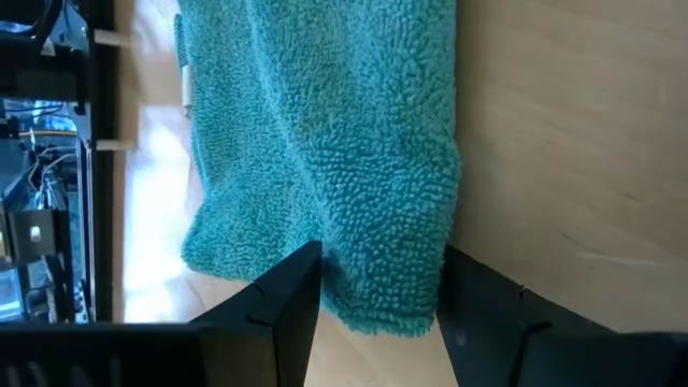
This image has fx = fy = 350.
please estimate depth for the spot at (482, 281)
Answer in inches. 3.0 in.
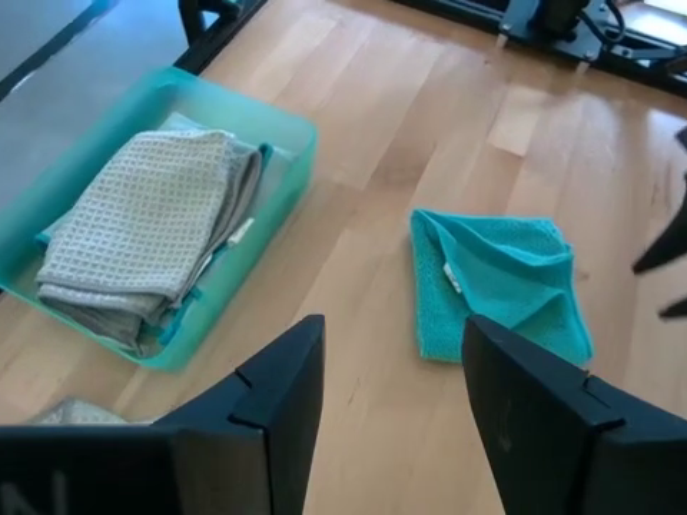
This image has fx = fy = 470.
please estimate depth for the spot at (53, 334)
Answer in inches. 15.4 in.
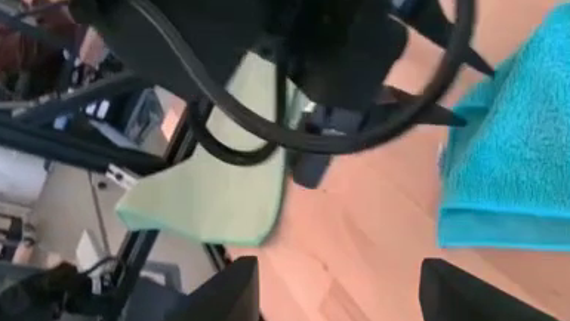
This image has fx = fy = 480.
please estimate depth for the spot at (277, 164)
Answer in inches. 20.5 in.
